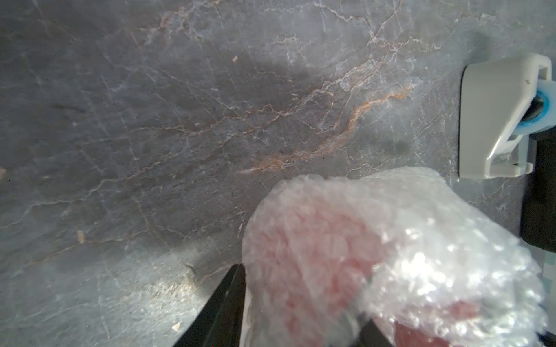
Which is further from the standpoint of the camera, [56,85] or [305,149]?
[305,149]

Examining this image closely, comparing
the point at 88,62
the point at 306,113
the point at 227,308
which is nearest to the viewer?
the point at 227,308

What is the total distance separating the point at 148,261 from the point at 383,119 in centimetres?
19.9

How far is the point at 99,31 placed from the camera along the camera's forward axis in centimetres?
9.2

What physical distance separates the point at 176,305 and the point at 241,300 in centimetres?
6.5

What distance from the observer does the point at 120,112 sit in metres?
0.098

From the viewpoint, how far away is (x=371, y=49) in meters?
0.158

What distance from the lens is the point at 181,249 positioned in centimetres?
11.6

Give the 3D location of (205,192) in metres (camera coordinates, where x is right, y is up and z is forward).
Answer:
(-0.045, -0.013, 0.118)

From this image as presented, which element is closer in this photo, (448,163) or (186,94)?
(186,94)

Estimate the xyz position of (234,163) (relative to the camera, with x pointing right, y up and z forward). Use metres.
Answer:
(-0.028, 0.004, 0.124)

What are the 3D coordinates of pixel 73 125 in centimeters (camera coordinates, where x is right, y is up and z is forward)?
(-9.7, 1.9, 9.2)

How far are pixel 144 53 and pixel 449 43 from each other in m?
0.272

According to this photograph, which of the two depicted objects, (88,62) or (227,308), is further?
(88,62)

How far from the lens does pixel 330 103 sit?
148 mm

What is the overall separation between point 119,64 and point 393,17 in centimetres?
20.2

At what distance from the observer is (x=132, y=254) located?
10.6 centimetres

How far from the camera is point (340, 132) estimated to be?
15.4cm

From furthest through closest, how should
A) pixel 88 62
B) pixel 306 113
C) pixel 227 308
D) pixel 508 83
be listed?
pixel 508 83
pixel 306 113
pixel 88 62
pixel 227 308

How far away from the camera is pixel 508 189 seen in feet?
0.954

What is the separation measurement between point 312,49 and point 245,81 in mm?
55

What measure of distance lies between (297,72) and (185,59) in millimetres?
70

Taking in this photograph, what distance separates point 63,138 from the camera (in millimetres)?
91
